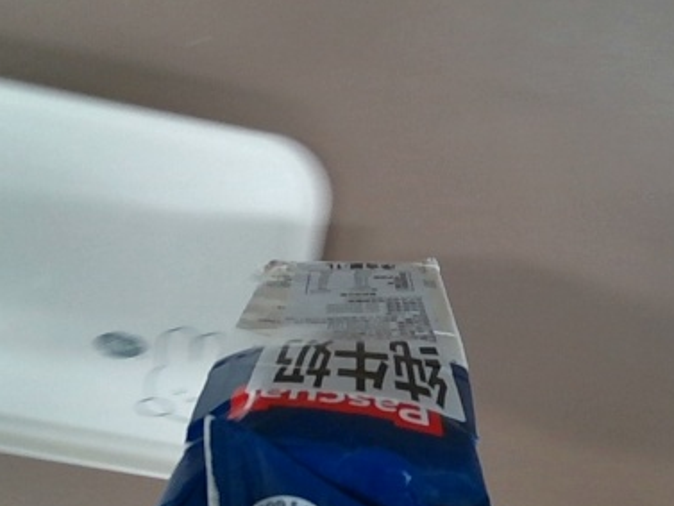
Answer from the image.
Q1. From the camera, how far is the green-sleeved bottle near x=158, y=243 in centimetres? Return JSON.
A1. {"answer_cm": null}

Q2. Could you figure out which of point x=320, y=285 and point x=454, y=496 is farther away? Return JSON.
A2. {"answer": "point x=320, y=285"}

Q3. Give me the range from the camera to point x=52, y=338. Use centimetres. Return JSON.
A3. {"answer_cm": 40.7}

